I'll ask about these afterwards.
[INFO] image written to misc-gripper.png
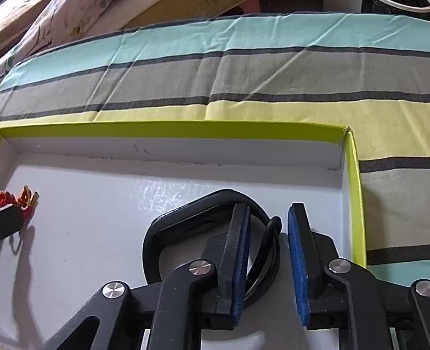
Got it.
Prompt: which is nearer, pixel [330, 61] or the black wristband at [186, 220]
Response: The black wristband at [186, 220] is nearer the lens.

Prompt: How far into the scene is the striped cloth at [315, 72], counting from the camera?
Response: 17.9 centimeters.

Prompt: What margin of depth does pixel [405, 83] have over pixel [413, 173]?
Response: 2.9 centimeters behind.

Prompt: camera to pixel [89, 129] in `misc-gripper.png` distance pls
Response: That's 16.6 centimeters.

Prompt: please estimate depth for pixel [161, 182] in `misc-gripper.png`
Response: 16.3 centimeters, roughly.

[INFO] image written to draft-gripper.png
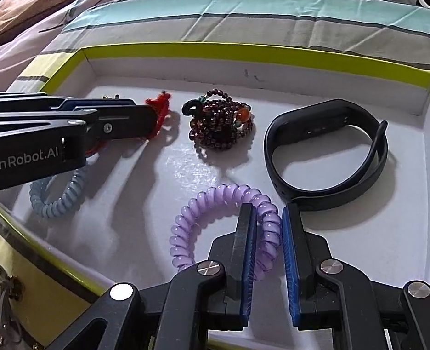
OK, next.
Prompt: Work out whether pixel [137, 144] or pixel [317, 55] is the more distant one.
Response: Pixel [137, 144] is further.

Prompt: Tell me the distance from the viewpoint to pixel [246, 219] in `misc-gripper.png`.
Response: 10.7 centimeters from the camera.

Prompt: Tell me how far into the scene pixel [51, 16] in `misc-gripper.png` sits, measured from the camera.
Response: Close to 48.5 centimeters.

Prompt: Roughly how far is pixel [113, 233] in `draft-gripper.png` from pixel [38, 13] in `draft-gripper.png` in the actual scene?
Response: I get 77.9 centimeters.

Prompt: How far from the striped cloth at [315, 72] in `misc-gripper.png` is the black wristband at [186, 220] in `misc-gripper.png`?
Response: I get 13.2 centimeters.

